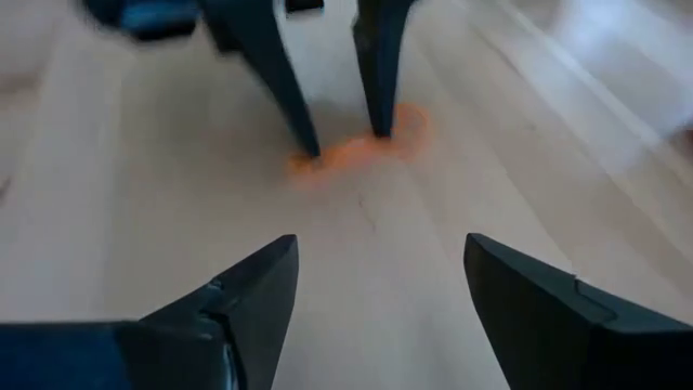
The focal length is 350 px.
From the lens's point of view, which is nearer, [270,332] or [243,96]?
[270,332]

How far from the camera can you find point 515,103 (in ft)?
0.69

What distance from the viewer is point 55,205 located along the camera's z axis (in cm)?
16.9

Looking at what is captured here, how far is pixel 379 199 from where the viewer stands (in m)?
0.17

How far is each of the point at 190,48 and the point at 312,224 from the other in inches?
6.49

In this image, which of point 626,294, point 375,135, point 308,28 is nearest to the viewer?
point 626,294

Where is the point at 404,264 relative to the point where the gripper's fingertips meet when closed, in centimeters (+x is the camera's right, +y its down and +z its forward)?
(1.5, 1.2, 4.6)

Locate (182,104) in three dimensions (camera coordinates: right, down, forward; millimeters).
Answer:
(-98, -54, 209)

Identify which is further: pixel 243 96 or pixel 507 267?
pixel 243 96

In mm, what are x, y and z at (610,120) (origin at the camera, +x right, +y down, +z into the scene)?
(151, -43, 200)

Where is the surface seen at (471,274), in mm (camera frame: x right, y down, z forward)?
(36, 23, 101)

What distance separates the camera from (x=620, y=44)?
0.782 feet

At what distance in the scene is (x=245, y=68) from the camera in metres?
0.23

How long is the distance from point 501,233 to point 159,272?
153 millimetres

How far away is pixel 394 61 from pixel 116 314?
6.68 inches

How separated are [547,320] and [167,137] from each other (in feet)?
0.64

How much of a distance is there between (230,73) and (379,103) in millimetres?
104

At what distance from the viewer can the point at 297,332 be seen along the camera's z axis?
138mm

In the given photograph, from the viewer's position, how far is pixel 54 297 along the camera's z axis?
14.5 centimetres

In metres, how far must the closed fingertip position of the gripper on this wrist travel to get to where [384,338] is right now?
0.05

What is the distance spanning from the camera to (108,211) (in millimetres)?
168

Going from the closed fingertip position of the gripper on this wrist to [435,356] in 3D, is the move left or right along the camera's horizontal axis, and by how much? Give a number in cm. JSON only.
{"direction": "right", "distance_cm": 2.3}

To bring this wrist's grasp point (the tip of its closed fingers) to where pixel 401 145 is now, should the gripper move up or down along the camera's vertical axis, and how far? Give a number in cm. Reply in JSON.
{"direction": "up", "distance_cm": 4.5}

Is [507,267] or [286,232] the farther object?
[286,232]

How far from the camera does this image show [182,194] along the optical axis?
0.17 m

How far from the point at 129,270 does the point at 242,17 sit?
4.65 inches

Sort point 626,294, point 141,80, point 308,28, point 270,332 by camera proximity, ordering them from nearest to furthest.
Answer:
point 270,332 → point 626,294 → point 141,80 → point 308,28
